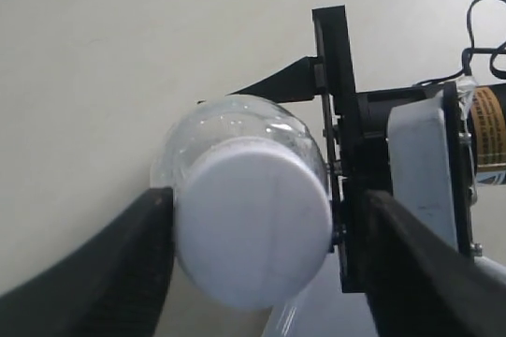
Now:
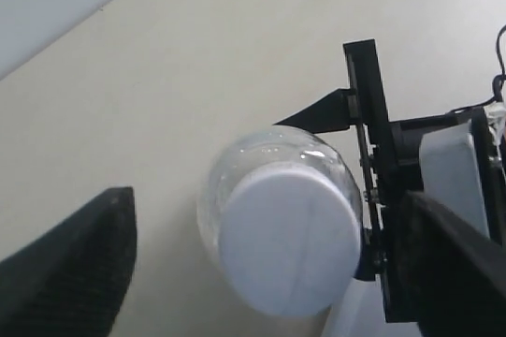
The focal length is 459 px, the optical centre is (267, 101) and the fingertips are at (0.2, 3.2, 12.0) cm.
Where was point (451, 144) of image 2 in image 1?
[420, 119]
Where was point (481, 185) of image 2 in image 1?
[448, 162]
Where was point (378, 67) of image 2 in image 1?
[347, 35]
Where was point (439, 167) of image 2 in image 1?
[407, 142]
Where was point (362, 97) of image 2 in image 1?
[329, 66]
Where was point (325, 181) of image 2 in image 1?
[293, 158]
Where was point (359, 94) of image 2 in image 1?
[326, 62]
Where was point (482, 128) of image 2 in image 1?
[452, 103]
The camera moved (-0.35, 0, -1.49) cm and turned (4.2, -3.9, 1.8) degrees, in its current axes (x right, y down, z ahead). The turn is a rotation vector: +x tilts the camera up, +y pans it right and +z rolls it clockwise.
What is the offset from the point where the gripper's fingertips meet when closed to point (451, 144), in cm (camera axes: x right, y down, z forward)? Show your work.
Same point in image 1: (420, 119)
Lens distortion: small
Corrected for the turn = (420, 119) rotated by (-4.2, 3.9, -1.8) degrees = (458, 148)
Disparity in x = 458 - 451 = 7 px, too small to triangulate
Depth by eye ~ 19.0 cm
Right of the camera = (x - centre x) * depth / focal length = (451 - 267) * 19.0 / 459 = 7.6 cm
Down from the camera = (y - centre y) * depth / focal length = (144 - 101) * 19.0 / 459 = 1.8 cm
From the fingertips = (right, down, depth) - fingertips = (7.6, 1.8, 19.0) - (0.2, 3.2, 12.0) = (7.4, -1.4, 7.0) cm
Would the fingertips close on that exact spot? no
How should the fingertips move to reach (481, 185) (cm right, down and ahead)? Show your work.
Same point in image 1: (448, 162)
Lens distortion: small
Corrected for the turn = (448, 162) rotated by (-4.2, 3.9, -1.8) degrees = (490, 193)
Disparity in x = 490 - 481 = 9 px, too small to triangulate
Depth by eye ~ 18.2 cm
Right of the camera = (x - centre x) * depth / focal length = (481 - 267) * 18.2 / 459 = 8.5 cm
Down from the camera = (y - centre y) * depth / focal length = (185 - 101) * 18.2 / 459 = 3.3 cm
From the fingertips = (right, down, depth) - fingertips = (8.5, 3.3, 18.2) - (0.2, 3.2, 12.0) = (8.3, 0.1, 6.2) cm
Would the fingertips close on that exact spot? no
